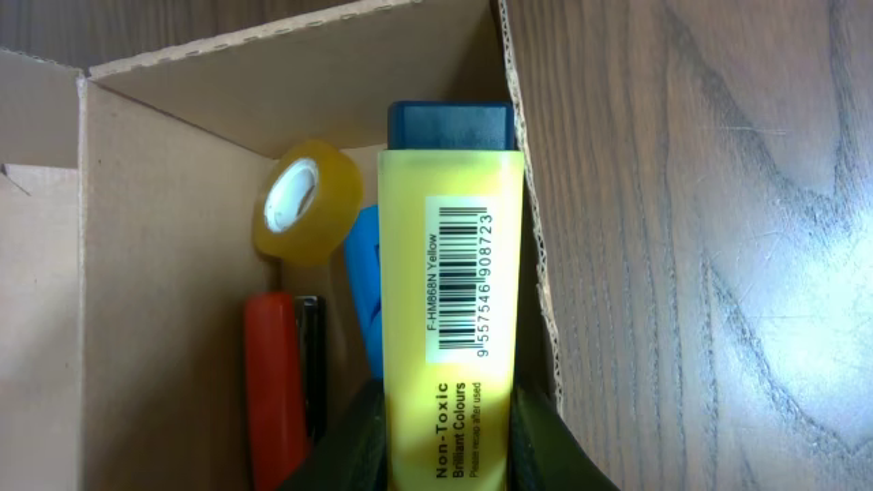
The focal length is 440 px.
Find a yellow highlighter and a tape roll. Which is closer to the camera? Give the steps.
Yellow highlighter: at (450, 162), depth ≈ 7.4 cm
Tape roll: at (307, 206), depth ≈ 19.4 cm
Compare the depths: 7.4 < 19.4
Answer: yellow highlighter
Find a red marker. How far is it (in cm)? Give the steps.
Location: (274, 386)
Opposite edges: (247, 394), (301, 388)
Size in the image = √((301 - 247)² + (394 - 388)²) = 54 px
Real size ≈ 2.2 cm
Distance = focal length · real size / size in the image = 440 · 2.2 / 54 = 17.9 cm
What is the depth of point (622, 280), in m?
0.191
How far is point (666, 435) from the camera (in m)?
0.182
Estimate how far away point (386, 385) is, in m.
0.083
